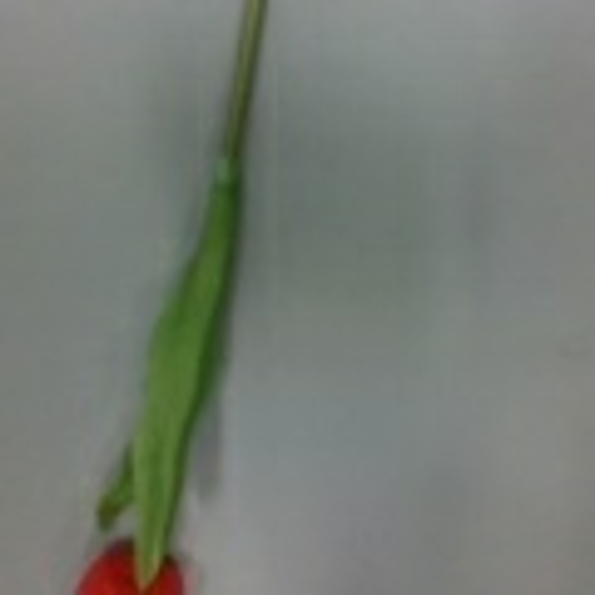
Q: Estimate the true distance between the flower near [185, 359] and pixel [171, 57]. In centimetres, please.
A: 8.4 centimeters
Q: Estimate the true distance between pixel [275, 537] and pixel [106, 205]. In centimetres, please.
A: 12.2 centimeters
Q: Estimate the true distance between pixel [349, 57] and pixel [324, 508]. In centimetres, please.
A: 14.1 centimeters
